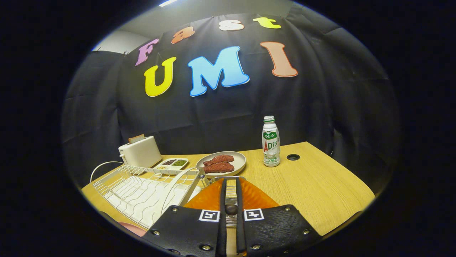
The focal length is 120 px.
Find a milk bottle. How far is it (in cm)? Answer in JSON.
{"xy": [270, 142], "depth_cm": 34.1}
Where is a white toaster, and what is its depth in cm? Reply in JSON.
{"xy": [140, 152], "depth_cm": 41.1}
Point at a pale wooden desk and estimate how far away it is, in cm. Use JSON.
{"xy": [321, 185], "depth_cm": 19.9}
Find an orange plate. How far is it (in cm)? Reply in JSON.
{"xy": [241, 168], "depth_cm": 35.8}
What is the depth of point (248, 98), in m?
0.54
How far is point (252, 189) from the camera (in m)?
0.11
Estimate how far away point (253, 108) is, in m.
0.55
